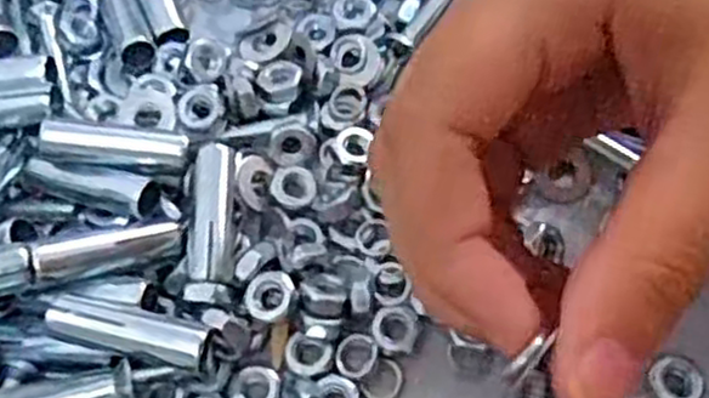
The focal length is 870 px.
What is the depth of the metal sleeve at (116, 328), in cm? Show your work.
Edges: (44, 312), (206, 350)
Physical span ~ 4.1 cm
Span in the image = sqrt((206 - 44)**2 + (350 - 312)**2) = 166 px
Depth = focal length * physical span / span in the image = 870 * 4.1 / 166 = 21.5 cm
